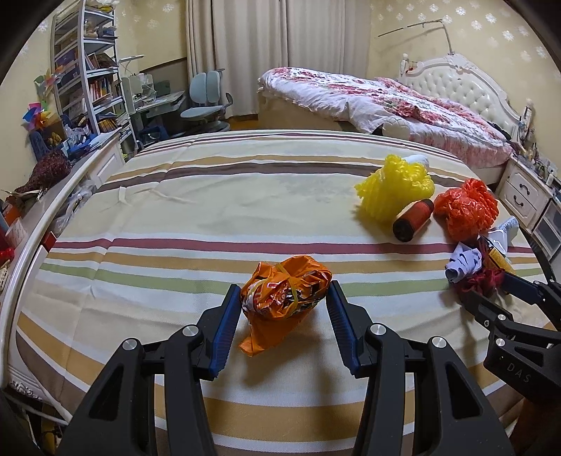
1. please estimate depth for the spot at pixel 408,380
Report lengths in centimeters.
9.8 centimeters.
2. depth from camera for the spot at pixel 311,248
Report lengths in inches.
7.1 inches.
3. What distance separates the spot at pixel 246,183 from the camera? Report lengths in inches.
10.0 inches.
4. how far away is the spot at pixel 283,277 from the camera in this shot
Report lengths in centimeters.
10.7 centimeters.
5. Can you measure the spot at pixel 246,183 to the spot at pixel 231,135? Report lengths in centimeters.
20.5 centimeters.
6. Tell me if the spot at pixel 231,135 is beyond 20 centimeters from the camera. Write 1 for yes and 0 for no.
1
